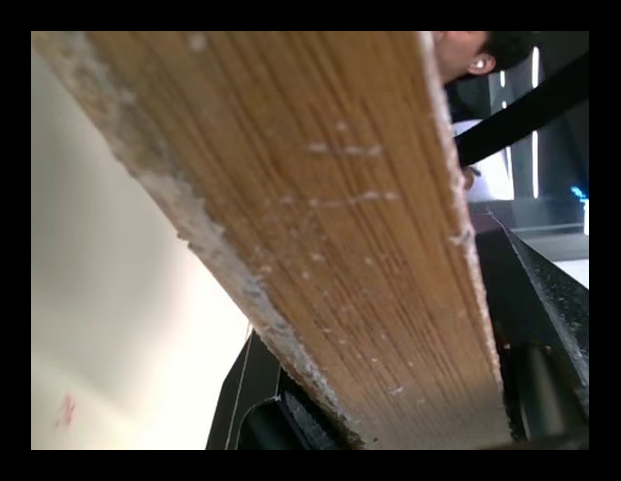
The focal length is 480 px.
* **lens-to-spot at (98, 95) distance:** 0.05 meters
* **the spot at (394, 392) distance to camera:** 0.06 meters
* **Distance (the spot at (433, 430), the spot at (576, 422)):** 0.02 meters
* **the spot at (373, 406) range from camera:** 0.07 meters
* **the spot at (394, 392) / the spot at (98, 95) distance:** 0.05 meters
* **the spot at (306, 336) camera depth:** 0.06 meters
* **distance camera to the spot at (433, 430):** 0.07 meters
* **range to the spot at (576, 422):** 0.06 meters
